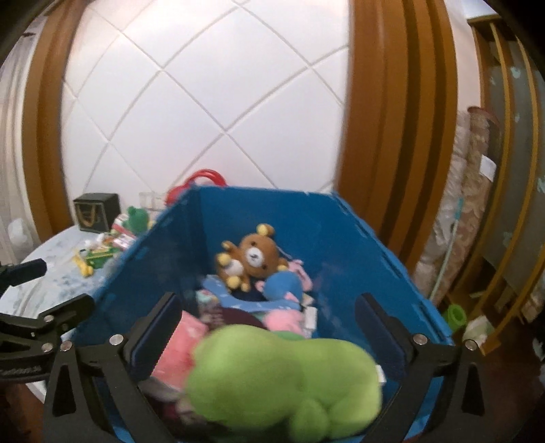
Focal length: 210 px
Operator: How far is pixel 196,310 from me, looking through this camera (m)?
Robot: 0.46 m
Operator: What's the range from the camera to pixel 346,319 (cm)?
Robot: 36 cm
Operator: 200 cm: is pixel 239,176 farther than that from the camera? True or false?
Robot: false
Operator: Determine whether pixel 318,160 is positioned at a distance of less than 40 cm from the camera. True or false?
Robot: false
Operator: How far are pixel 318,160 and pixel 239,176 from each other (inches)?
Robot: 12 in
